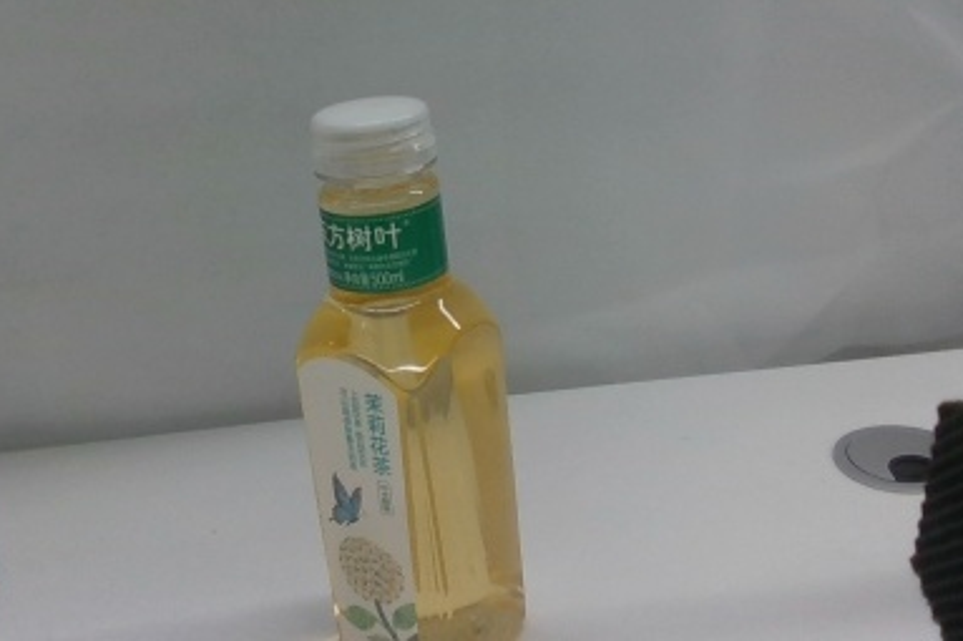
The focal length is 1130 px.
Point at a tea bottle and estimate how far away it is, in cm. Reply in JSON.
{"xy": [398, 463], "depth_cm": 36.1}
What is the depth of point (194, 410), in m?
0.628
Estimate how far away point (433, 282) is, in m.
0.363
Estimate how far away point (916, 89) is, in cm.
59.7
